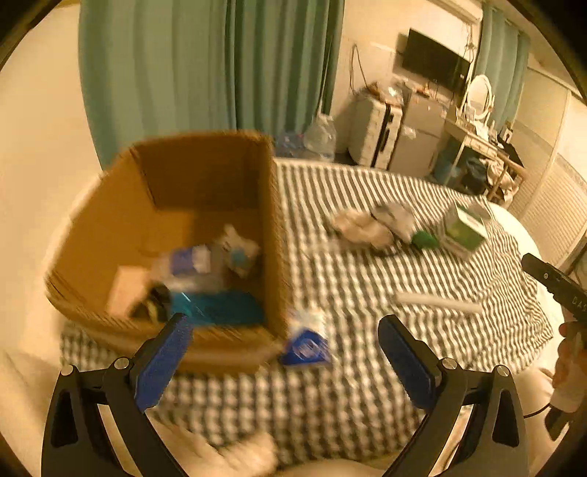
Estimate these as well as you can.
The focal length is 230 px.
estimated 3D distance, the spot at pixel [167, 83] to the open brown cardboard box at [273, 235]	999 millimetres
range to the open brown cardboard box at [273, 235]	178 millimetres
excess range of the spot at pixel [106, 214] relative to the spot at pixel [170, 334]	135 millimetres
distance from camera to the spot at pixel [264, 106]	1665 millimetres
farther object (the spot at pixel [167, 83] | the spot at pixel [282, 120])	the spot at pixel [282, 120]
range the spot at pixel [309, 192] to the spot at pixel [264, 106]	1689 millimetres
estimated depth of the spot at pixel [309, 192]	436 millimetres
